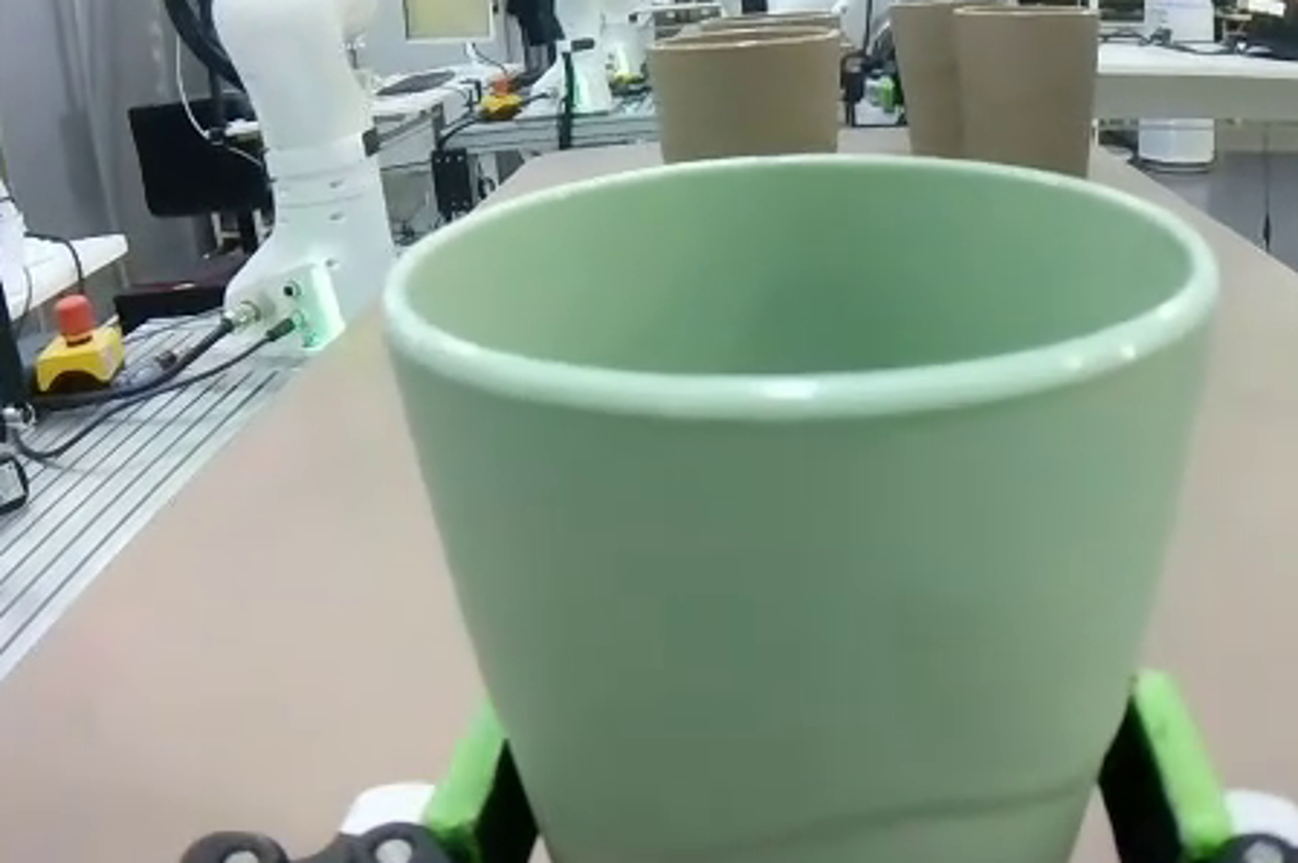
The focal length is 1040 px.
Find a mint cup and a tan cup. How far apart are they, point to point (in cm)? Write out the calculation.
Mint cup: at (804, 444), depth ≈ 6.2 cm
Tan cup: at (740, 97), depth ≈ 42.2 cm
Gap across the image ≈ 11.4 cm
Depth gap = 42.2 − 6.2 = 36.0 cm
Total distance = √(gap across the image² + depth gap²) = √(11.4² + 36.0²) = 37.8 cm
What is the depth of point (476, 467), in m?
0.071
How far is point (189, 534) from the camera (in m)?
0.380
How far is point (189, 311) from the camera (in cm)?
223.6
